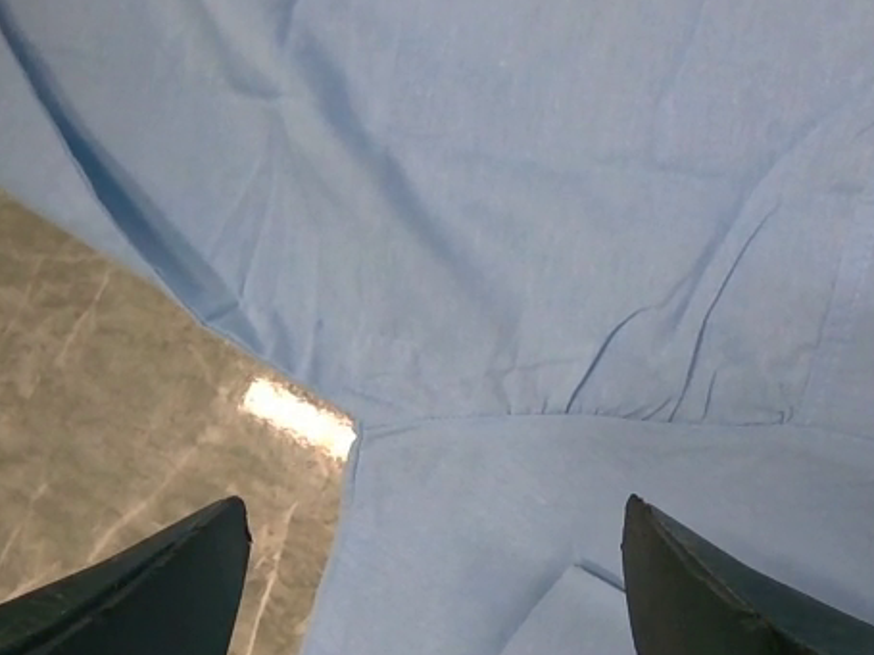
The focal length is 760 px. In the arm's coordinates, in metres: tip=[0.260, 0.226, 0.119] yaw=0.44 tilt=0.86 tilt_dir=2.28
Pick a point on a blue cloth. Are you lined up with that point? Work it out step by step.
Blue cloth: pixel (696, 242)
Going straight down, the gripper lands at: (541, 466)
Error right in the picture ≈ 0.048 m
Error up in the picture ≈ 0.070 m
Picture right, in the arm's axes = (cos(yaw), sin(yaw)) = (cos(0.44), sin(0.44)) = (0.905, 0.426)
Picture up, in the arm's axes = (-sin(yaw), cos(yaw)) = (-0.426, 0.905)
Move = error right × picture right + error up × picture up = 0.048 × (0.905, 0.426) + 0.070 × (-0.426, 0.905) = (0.014, 0.084) m
Target = tip + move = (0.260, 0.226) + (0.014, 0.084) = (0.274, 0.310) m
Length of the move = √(0.014² + 0.084²) = 0.085 m
Lined up (within 0.02 m)? 0.085 ≥ 0.02, so no
